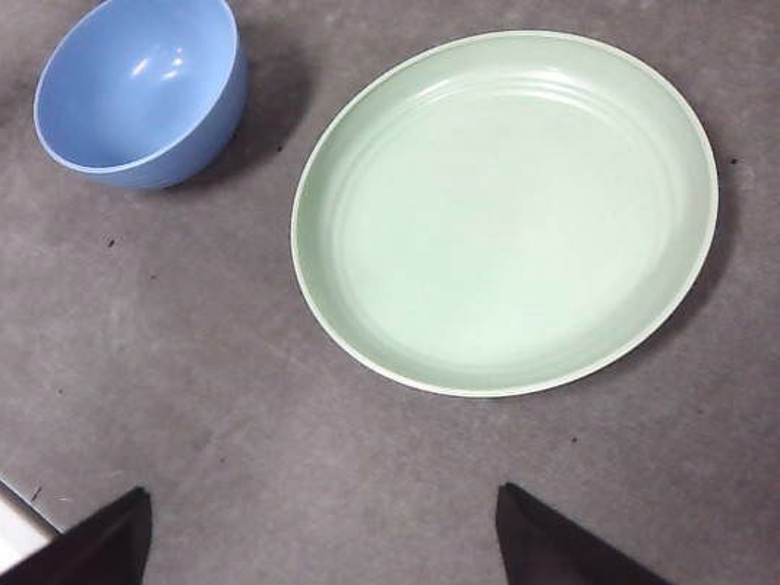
the green plate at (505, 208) distance from fingertips: 26.2 cm
hand lateral shift for the blue bowl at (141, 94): left: 12.3 cm
Up/down (gripper camera) from the gripper's centerline to the blue bowl: up
the blue bowl offset from fingertips along pointing direction: 37.4 cm
